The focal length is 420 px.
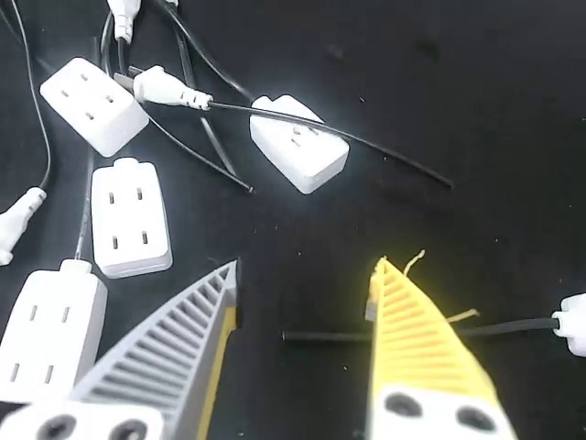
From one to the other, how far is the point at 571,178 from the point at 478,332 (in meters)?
0.117

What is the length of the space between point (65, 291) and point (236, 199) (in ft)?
0.277

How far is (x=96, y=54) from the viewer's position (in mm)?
233

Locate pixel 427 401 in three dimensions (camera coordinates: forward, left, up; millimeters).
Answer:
(65, -23, -29)

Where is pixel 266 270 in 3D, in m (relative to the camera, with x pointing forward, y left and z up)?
(0.192, 0.007, -0.026)

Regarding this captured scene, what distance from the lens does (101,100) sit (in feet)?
0.631

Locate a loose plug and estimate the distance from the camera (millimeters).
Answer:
(160, 87), 212 millimeters

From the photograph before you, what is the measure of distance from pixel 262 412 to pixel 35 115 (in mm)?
179

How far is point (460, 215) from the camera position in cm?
21.9

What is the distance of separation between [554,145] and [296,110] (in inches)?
6.29

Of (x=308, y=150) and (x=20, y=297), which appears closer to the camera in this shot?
(x=20, y=297)

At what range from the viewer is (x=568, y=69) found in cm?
28.1

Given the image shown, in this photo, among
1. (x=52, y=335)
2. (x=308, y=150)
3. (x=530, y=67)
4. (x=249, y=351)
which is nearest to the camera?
(x=52, y=335)

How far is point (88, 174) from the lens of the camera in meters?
0.199

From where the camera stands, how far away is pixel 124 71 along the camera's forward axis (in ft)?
0.744

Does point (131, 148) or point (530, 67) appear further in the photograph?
point (530, 67)

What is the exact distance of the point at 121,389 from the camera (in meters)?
0.079

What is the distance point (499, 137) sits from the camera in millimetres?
246
